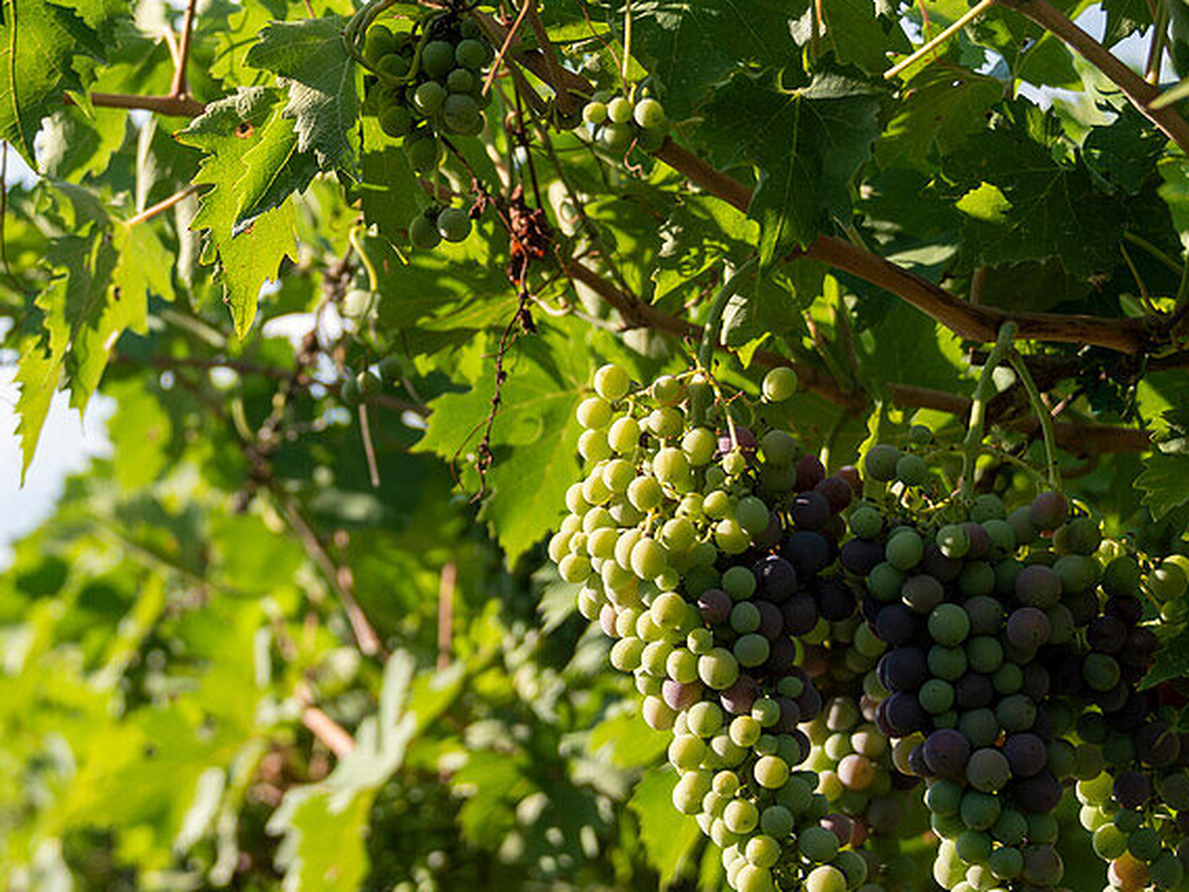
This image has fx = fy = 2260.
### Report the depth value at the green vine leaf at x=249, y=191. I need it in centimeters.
80.8

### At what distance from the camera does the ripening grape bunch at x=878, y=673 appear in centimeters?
77.3

